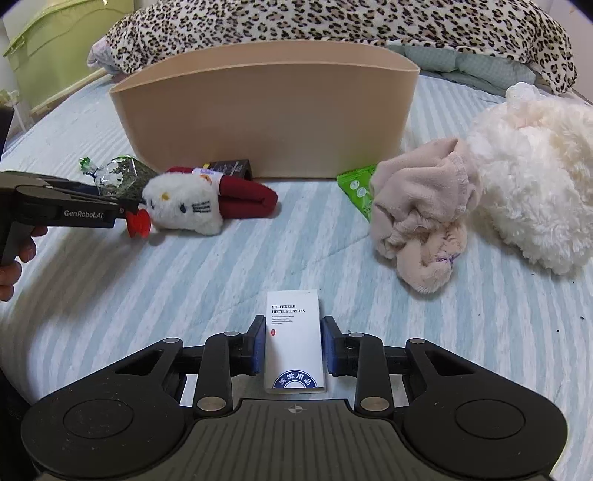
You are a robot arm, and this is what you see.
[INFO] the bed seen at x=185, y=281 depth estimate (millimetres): 186
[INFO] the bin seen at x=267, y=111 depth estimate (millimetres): 193
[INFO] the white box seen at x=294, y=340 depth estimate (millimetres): 129
